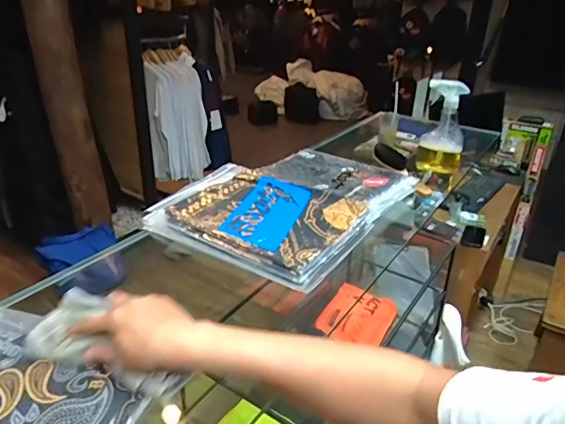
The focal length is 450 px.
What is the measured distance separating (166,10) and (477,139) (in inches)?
70.19

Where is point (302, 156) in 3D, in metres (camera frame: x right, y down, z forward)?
(0.049, -0.135, 1.104)

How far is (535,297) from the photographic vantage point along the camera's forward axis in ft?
7.98

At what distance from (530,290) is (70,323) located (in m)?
2.50

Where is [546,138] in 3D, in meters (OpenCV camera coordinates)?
(1.142, -0.317, 1.958)

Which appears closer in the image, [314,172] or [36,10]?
[314,172]

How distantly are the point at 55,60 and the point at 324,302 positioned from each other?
1.72m

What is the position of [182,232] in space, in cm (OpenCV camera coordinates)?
(-17.2, 3.5, 77.7)

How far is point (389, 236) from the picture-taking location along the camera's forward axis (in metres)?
1.72

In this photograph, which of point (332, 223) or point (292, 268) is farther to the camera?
point (332, 223)

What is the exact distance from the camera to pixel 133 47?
8.038 feet

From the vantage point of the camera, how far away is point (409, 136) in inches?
68.58

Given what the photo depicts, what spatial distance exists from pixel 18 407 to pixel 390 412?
38.1 cm

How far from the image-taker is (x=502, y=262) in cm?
242.6

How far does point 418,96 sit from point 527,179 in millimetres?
655

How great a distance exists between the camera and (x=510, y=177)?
2.09 m

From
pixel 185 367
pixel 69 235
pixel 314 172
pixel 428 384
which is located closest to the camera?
pixel 428 384

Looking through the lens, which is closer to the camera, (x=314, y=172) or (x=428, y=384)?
(x=428, y=384)

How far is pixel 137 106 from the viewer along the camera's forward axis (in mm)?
2659

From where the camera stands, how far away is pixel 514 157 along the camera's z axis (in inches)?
84.38

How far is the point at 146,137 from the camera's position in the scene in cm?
279.7

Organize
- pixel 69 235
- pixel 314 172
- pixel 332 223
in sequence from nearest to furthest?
pixel 332 223, pixel 314 172, pixel 69 235

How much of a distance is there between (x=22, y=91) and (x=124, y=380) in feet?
7.15
